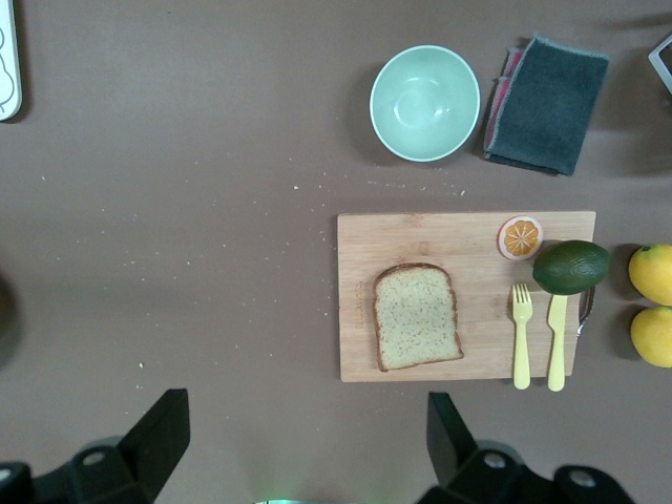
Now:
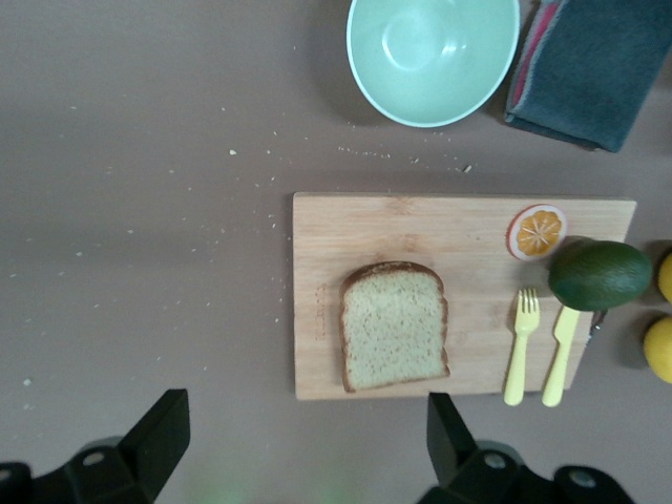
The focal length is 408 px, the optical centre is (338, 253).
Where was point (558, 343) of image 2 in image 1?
[553, 332]
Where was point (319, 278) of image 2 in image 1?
[357, 277]
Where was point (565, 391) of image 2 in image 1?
[567, 377]
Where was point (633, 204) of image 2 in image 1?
[593, 213]
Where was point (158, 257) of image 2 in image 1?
[241, 264]
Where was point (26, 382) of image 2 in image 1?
[140, 365]
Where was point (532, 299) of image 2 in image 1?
[524, 292]
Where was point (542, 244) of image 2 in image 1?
[525, 246]
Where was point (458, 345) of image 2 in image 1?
[469, 333]
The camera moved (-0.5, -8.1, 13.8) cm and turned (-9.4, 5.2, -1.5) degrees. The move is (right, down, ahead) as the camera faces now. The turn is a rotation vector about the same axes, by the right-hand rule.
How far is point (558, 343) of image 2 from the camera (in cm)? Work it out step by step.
Match in image 1: (553, 332)
Lens distortion: small
With the camera's turn undone = (553, 332) rotated by (9.4, -5.2, 1.5) degrees = (503, 267)
Parallax in y = 267 - 343 = -76 px
Pixels from centre = 267 - 253 = 14 px
Depth = (focal length * move down - pixels from centre * move ahead) / parallax = (408 * (-8.1) - 14 * 13.8) / (-76) = (-3304.8 - 193.2) / (-76) = -3498 / (-76) = 46.0 cm
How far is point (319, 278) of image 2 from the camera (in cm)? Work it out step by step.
Match in image 1: (357, 277)
Lens distortion: small
With the camera's turn undone = (357, 277) rotated by (9.4, -5.2, 1.5) degrees = (320, 210)
Parallax in y = 210 - 278 = -68 px
Pixels from centre = 210 - 253 = -43 px
Depth = (focal length * move down - pixels from centre * move ahead) / parallax = (408 * (-8.1) - (-43) * 13.8) / (-68) = (-3304.8 - (-593.4)) / (-68) = -2711.4 / (-68) = 39.9 cm
